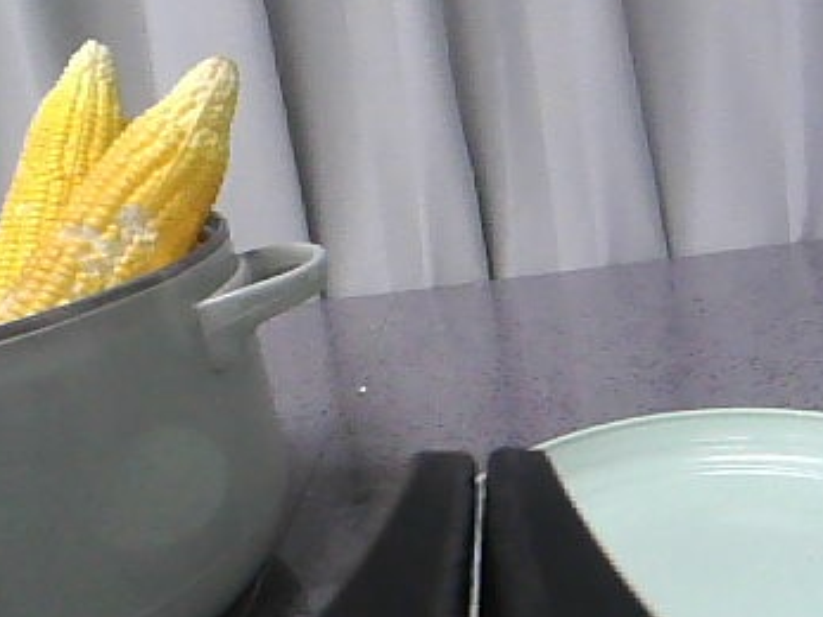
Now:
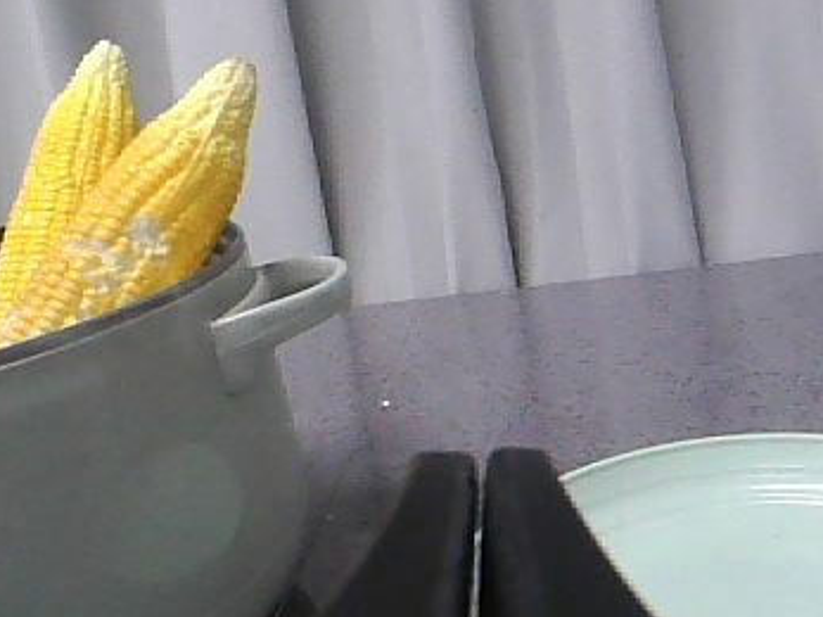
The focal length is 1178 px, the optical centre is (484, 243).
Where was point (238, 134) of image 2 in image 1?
[221, 127]
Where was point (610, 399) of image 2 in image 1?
[577, 382]
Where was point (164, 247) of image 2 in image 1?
[152, 234]
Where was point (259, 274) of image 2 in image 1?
[241, 260]
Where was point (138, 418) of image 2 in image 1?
[129, 391]
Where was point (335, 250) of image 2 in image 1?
[314, 238]
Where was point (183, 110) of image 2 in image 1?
[169, 105]
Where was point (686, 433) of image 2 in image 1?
[648, 412]
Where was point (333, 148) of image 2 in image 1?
[311, 144]
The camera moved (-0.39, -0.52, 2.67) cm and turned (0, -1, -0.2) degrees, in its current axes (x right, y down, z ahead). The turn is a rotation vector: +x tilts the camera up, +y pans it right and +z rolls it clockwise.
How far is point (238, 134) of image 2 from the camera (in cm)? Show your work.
In image 1: (221, 127)
Lens distortion: small
With the camera's turn undone = (221, 127) rotated by (0, 1, 0.2) degrees = (243, 127)
Parallax in y = 127 - 134 = -7 px, too small to triangulate
Estimated depth ≈ 41.7 cm
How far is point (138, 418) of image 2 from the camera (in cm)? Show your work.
In image 1: (129, 391)
Lens distortion: small
With the camera's turn undone = (129, 391) rotated by (0, 1, 0.2) degrees = (151, 389)
Parallax in y = 389 - 418 = -29 px
Pixels from centre = 389 - 243 = 146 px
Depth = (focal length × move down - pixels from centre × move ahead) / parallax = (1178 × (-0.52) - 146 × 2.67) / (-29) = (-612.56 - 389.82) / (-29) = -1002.38 / (-29) = 34.6 cm
